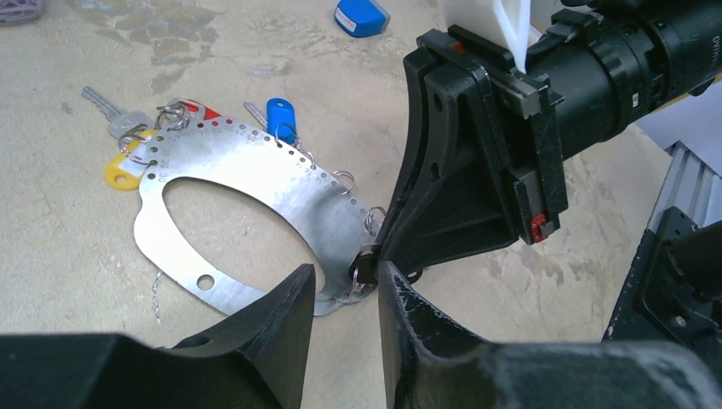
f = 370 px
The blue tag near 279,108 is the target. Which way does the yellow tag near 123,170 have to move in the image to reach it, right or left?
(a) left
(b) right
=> b
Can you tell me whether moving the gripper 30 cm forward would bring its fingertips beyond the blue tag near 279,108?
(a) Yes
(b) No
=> a
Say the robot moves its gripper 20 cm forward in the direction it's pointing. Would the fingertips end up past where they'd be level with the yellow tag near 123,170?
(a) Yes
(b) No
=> a
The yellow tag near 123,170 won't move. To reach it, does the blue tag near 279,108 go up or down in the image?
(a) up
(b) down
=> b
